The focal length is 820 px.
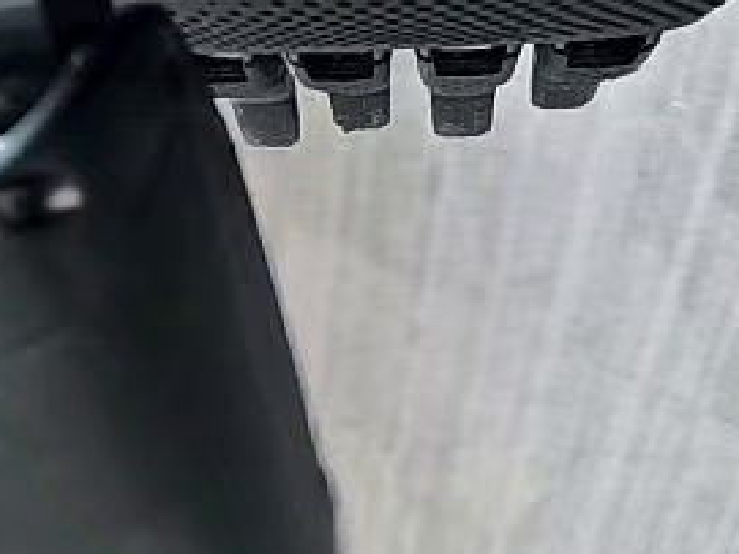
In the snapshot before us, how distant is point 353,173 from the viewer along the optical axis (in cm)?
98.3

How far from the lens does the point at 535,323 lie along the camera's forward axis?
84.9cm

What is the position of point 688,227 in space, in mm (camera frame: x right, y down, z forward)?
(277, -42, 715)

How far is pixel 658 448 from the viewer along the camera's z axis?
0.783m

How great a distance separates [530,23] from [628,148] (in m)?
0.698

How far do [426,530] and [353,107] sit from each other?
96.6 centimetres

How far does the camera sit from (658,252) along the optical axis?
739mm

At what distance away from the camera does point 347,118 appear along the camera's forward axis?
14.1 cm

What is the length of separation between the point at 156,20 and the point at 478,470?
3.066 feet

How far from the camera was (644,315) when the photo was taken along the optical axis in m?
0.763

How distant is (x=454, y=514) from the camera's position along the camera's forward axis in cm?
99.5

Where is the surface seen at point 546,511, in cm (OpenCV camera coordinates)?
(19.3, 25.7, 89.5)

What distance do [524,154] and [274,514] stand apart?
30.78 inches

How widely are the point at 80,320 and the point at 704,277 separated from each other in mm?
735

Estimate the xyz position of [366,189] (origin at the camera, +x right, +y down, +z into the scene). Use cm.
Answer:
(-0.4, -10.1, 97.4)

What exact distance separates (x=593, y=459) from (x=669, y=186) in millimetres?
293

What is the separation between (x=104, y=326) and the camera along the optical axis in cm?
4.8

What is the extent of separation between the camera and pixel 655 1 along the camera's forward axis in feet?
0.234
